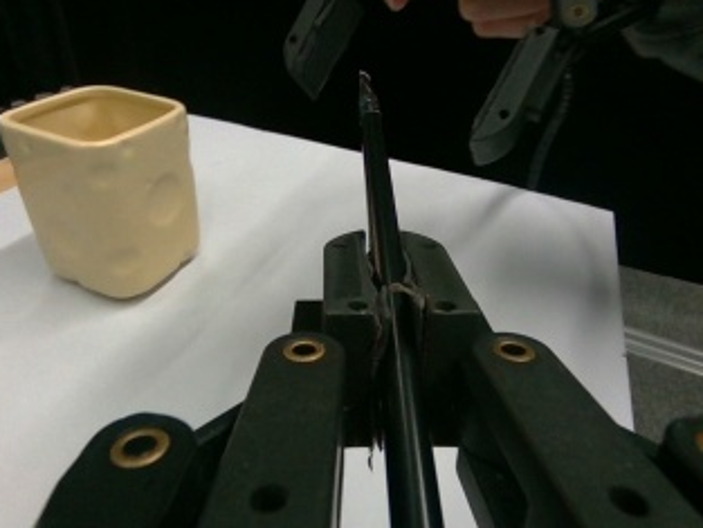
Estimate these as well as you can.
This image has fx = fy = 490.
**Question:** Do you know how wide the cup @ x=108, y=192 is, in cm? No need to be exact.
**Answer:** 10 cm

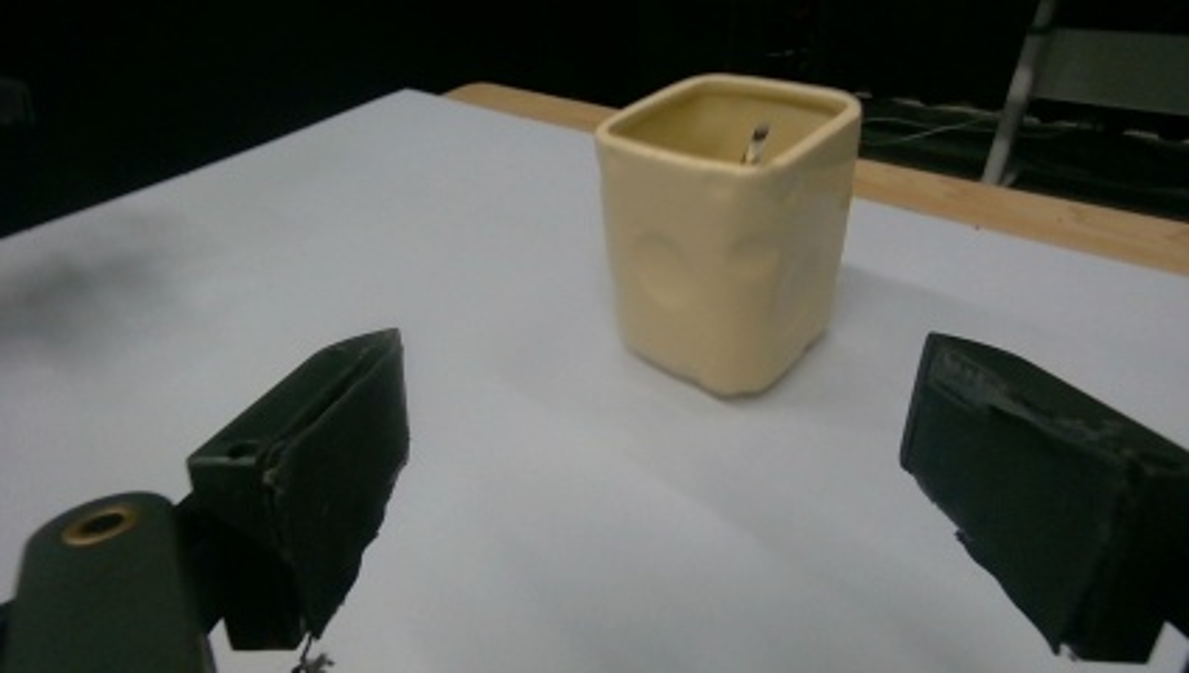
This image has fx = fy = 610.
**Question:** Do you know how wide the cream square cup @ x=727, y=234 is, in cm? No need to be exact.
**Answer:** 10 cm

